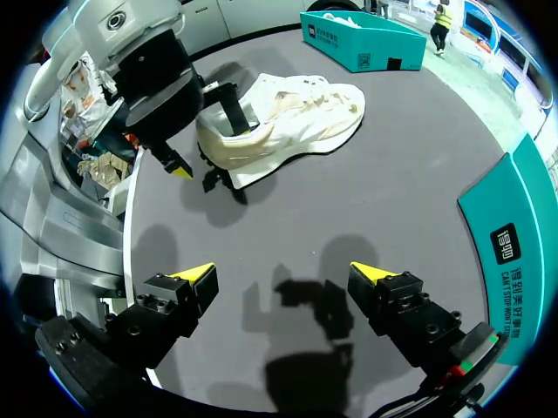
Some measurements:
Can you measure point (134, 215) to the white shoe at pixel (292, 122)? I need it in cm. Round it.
38 cm

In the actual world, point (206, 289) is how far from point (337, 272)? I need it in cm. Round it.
17 cm

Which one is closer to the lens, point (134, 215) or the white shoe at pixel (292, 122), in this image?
the white shoe at pixel (292, 122)

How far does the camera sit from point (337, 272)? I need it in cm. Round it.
21 cm

